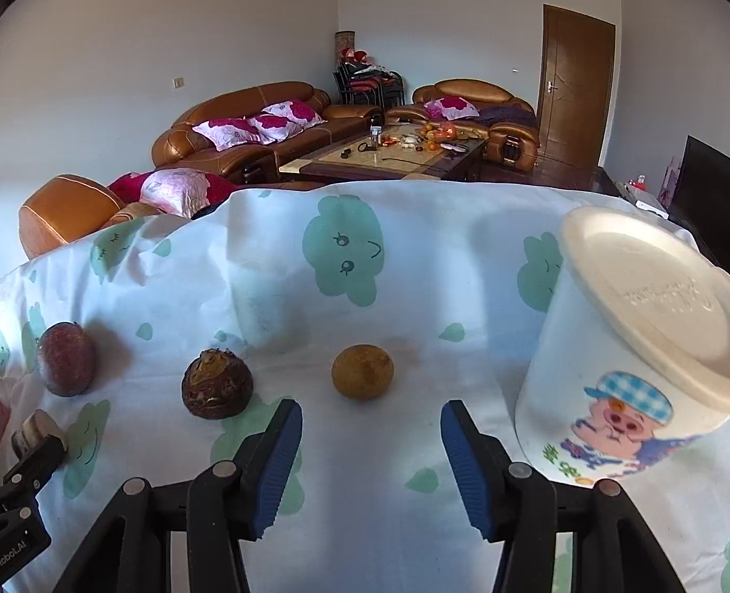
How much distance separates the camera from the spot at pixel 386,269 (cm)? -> I'd estimate 18 cm.
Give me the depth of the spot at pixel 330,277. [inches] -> Close to 7 in.
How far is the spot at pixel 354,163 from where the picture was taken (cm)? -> Looks like 144 cm.
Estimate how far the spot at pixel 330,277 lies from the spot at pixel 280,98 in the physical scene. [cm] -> Looks like 318 cm.
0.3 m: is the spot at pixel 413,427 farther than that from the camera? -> Nope
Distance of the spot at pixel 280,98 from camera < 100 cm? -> Nope
